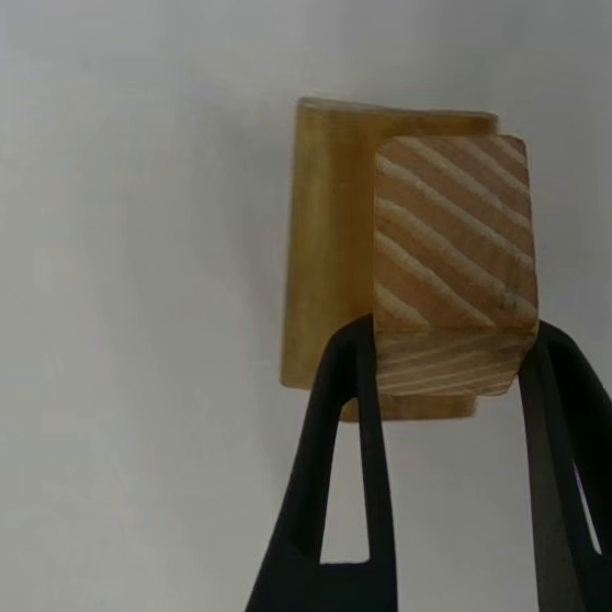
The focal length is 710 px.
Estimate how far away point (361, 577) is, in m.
0.08
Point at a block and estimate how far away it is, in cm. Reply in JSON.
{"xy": [453, 228], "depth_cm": 10.7}
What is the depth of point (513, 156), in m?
0.11
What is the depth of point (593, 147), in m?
0.17
